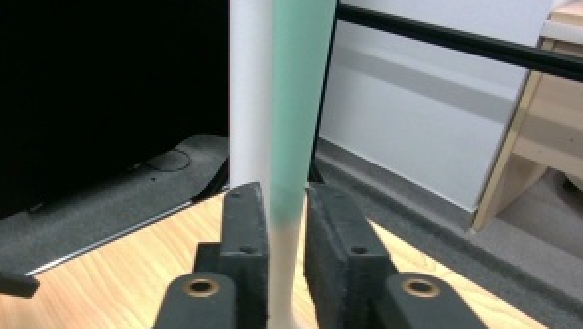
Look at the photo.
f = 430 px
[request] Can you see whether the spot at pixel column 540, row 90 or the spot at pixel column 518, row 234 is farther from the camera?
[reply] spot at pixel column 518, row 234
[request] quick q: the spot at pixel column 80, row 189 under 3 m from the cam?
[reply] Yes.
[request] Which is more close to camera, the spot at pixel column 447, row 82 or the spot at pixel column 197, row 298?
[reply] spot at pixel column 197, row 298
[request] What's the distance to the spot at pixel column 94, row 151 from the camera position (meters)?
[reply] 1.53
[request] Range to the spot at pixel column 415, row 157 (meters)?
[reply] 1.67
